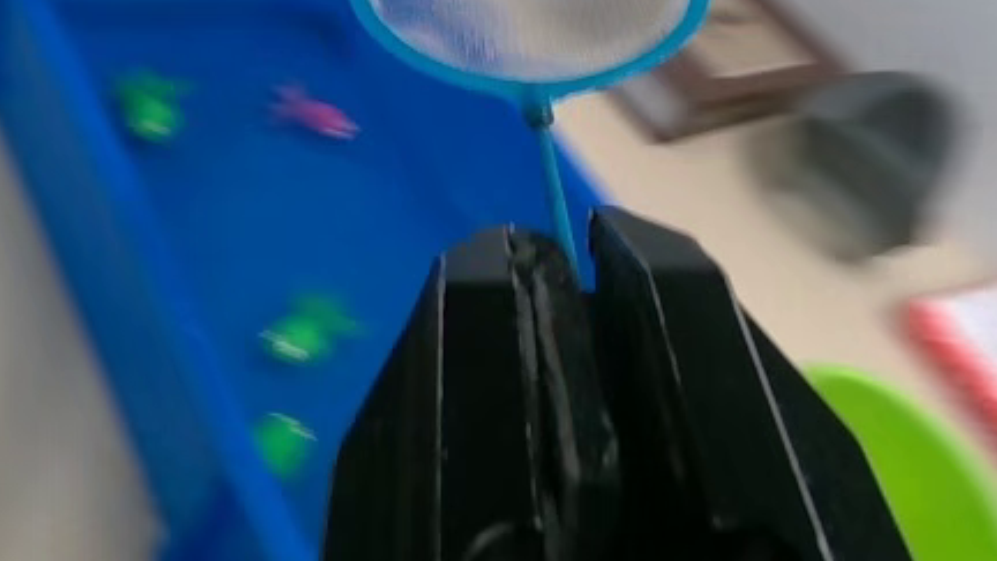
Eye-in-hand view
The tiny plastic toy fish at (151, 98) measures 1.0 inches across.
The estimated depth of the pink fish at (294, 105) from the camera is 14.9 inches.
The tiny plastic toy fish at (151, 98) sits 13.4 inches from the camera.
